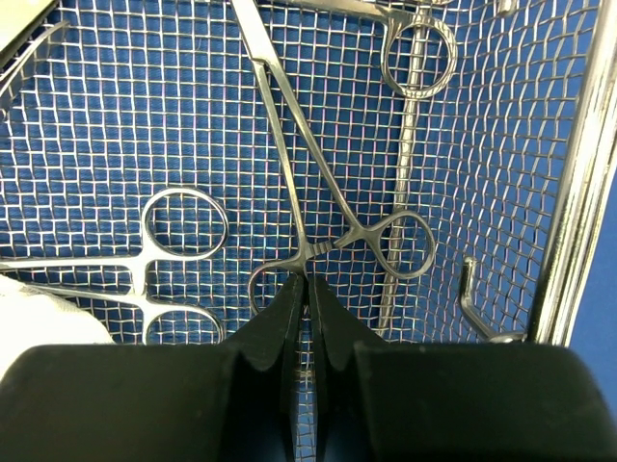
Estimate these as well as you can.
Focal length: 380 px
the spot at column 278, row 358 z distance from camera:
2.8 in
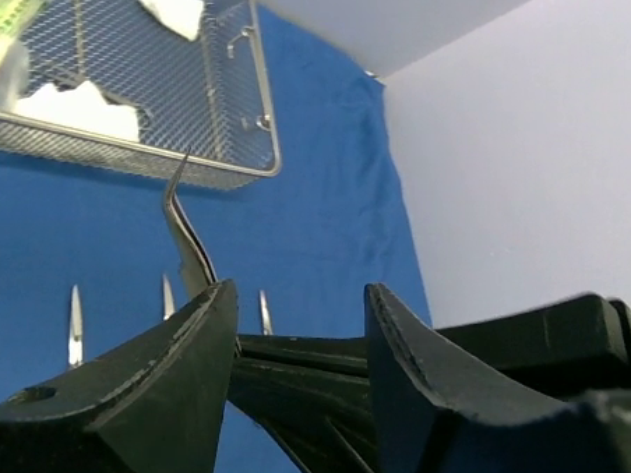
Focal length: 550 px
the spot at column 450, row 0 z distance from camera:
31.9 in
